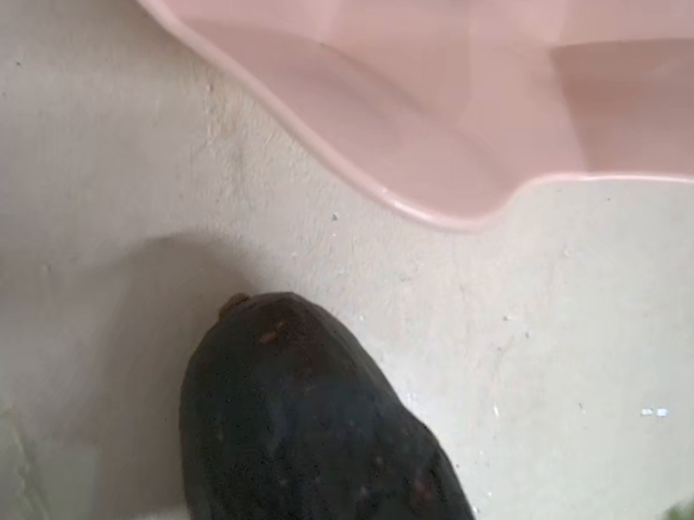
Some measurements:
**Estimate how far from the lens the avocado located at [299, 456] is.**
0.103 metres

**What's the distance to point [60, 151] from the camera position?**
0.121 metres

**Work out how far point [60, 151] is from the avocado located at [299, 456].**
0.078 metres

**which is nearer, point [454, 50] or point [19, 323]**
Point [19, 323]

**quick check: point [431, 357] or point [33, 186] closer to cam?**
Point [33, 186]

